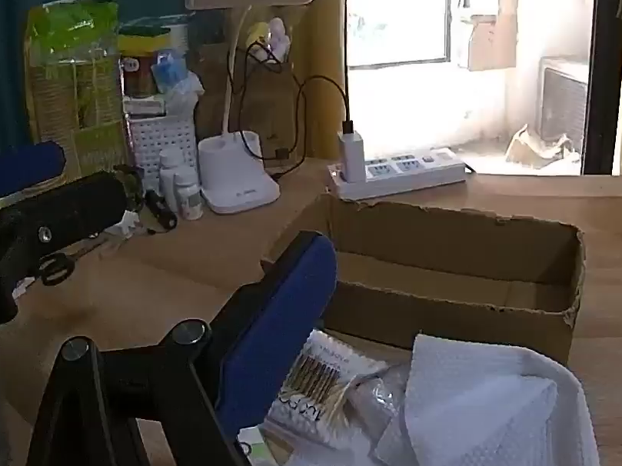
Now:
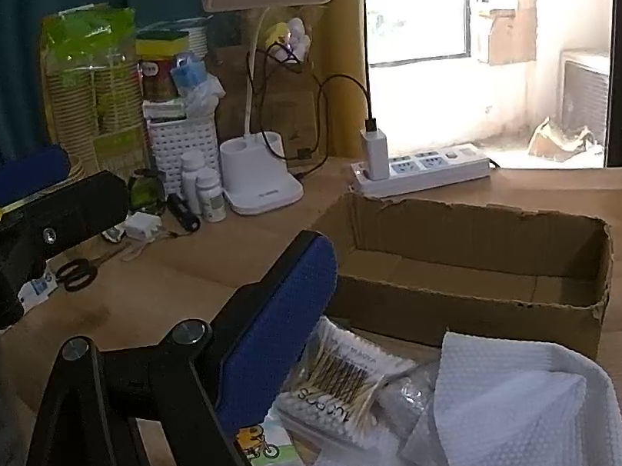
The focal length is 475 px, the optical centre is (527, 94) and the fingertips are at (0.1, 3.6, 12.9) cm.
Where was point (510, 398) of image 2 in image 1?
[482, 402]
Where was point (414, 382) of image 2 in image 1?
[385, 383]
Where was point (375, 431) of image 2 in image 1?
[347, 431]
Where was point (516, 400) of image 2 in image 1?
[488, 404]
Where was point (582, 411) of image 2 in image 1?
[553, 416]
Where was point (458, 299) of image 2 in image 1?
[432, 302]
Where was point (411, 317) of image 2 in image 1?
[384, 318]
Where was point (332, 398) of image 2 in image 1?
[304, 397]
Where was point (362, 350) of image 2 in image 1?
[335, 350]
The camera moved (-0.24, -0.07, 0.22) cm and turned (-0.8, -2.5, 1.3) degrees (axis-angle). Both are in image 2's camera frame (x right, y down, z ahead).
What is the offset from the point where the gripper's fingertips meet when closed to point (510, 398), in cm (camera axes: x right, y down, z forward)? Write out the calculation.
Match in image 1: (482, 402)
Lens distortion: too large to triangulate
Estimated depth: about 24.2 cm
Right of the camera: about -1.0 cm
Down from the camera: about 18.2 cm
From the fingertips = (right, down, depth) - fingertips = (-1.0, 18.2, 24.2) - (0.1, 3.6, 12.9) = (-1.1, 14.6, 11.3) cm
Between the fingers? no
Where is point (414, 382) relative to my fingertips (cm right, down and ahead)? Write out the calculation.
Match in image 1: (385, 383)
Lens distortion: too large to triangulate
Estimated depth: about 25.1 cm
Right of the camera: about -7.1 cm
Down from the camera: about 18.0 cm
From the fingertips = (right, down, depth) - fingertips = (-7.1, 18.0, 25.1) - (0.1, 3.6, 12.9) = (-7.2, 14.4, 12.2) cm
Between the fingers? no
